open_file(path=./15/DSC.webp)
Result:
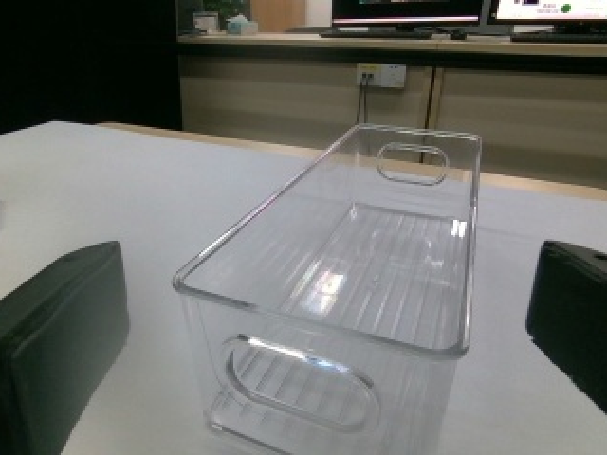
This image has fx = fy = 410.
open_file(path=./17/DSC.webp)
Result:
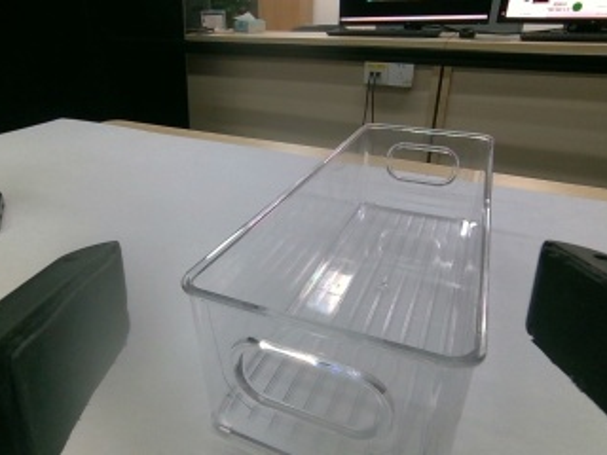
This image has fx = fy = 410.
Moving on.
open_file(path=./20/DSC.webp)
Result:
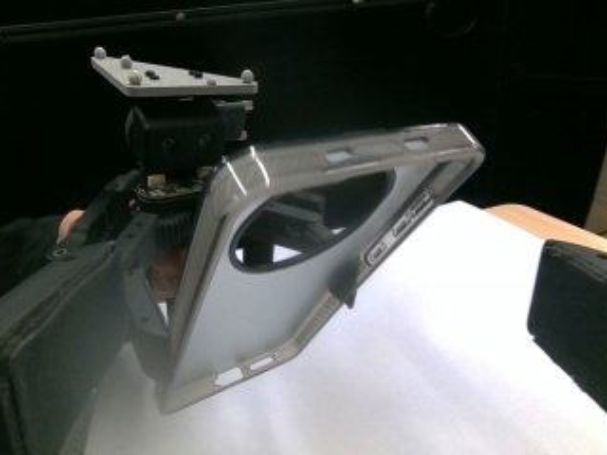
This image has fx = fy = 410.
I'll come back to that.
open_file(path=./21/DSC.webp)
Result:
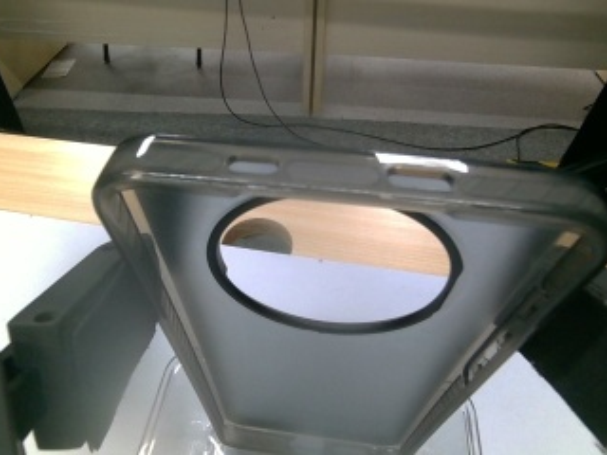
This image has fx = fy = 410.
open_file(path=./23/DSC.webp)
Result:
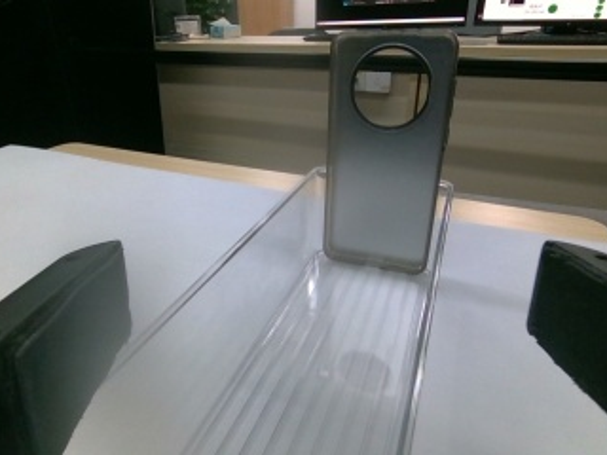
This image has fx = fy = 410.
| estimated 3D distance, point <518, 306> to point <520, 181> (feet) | 4 |
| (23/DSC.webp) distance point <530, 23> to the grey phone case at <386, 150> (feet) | 5 |
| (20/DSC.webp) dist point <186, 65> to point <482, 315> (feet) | 3 |
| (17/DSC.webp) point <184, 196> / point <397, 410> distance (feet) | 1 |
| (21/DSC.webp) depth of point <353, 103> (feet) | 5 |
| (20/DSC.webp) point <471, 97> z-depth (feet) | 5 |
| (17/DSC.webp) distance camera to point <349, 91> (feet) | 5 |
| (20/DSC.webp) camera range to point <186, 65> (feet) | 3 |
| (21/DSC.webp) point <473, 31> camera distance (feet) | 4 |
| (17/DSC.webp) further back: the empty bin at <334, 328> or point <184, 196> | point <184, 196> |
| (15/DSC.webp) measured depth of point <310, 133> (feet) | 5 |
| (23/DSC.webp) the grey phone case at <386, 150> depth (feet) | 1 |
